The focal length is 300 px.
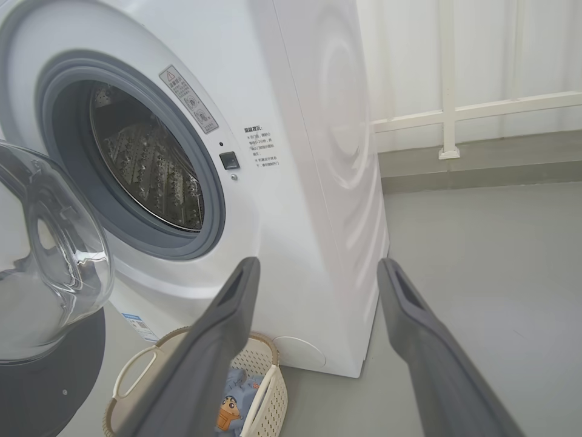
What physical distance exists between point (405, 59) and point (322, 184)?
2.980 ft

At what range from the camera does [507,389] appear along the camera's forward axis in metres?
0.456

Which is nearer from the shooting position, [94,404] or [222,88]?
[222,88]

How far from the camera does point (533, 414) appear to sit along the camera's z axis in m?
0.413

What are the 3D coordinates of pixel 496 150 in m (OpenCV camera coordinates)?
(0.759, -0.254, 1.070)

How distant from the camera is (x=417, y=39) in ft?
3.332

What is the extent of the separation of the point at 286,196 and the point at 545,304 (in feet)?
1.988

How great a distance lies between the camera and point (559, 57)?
877 millimetres

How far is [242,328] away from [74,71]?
47.8cm

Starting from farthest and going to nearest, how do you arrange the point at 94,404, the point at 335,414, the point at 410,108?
the point at 410,108 → the point at 94,404 → the point at 335,414

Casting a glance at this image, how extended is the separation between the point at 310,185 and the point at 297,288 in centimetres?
16.8

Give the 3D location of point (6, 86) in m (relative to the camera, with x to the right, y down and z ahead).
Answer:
(-0.434, -0.201, 0.475)

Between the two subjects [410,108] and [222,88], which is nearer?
[222,88]

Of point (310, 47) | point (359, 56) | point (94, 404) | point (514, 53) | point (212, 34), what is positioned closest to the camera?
point (212, 34)

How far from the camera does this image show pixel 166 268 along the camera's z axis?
589 mm

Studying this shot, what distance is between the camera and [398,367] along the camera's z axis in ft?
1.822

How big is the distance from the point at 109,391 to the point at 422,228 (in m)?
0.966

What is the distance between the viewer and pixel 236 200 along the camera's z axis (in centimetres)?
42.6

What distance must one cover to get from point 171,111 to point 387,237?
0.648 metres

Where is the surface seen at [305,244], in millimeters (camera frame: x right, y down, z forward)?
(19, 34, 394)

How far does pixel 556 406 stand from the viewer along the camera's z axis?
411 millimetres

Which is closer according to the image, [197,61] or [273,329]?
[197,61]

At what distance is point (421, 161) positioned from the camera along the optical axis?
3.838 ft
